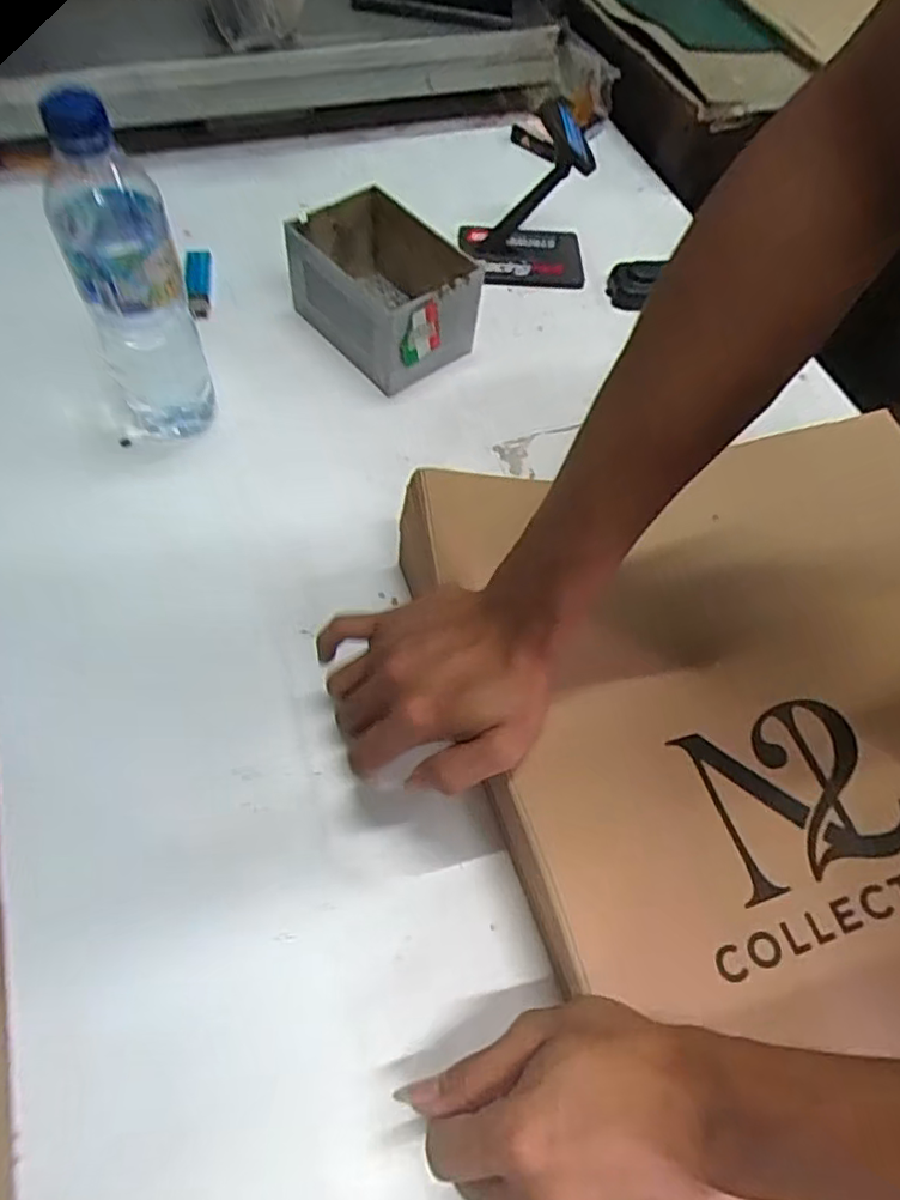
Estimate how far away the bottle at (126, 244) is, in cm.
48.0
